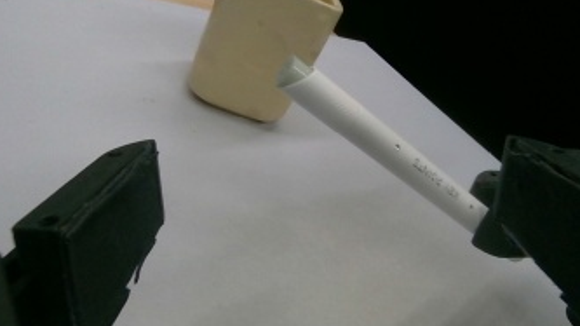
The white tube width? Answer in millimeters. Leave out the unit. 10
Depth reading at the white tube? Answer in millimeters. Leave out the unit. 122
